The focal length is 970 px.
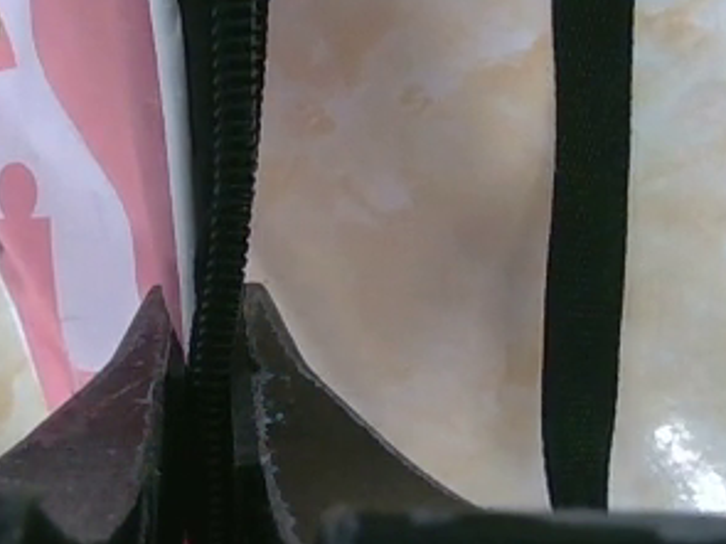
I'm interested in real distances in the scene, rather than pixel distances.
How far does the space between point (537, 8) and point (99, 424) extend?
169 mm

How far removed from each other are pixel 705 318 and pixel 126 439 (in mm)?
207

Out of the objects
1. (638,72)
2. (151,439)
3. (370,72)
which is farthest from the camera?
(370,72)

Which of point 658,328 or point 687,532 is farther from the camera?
point 658,328

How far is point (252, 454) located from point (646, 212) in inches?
7.26

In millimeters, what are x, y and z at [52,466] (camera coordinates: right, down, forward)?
(-26, 16, 79)

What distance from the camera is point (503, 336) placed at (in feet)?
0.941

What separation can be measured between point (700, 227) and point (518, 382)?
7.5 centimetres

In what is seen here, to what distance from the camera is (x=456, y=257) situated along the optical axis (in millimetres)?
275

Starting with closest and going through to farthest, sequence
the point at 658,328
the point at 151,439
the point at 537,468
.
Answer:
the point at 151,439
the point at 658,328
the point at 537,468

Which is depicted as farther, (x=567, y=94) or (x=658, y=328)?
(x=658, y=328)

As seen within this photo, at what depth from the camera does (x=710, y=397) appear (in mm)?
277

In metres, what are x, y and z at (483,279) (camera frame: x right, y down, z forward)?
(0.033, 0.002, 0.277)

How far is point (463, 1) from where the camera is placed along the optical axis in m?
0.229

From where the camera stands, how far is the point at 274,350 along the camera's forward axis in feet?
0.370

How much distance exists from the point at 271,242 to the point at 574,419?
0.102m

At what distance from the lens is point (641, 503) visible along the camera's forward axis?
309mm

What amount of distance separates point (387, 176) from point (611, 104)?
0.205 feet

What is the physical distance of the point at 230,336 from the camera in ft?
0.380

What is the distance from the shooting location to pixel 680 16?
217 millimetres

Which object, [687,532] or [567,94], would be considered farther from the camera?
[567,94]

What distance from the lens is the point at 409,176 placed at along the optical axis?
26.4cm

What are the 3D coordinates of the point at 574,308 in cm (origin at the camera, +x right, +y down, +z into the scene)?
(5.6, 0.9, 27.2)
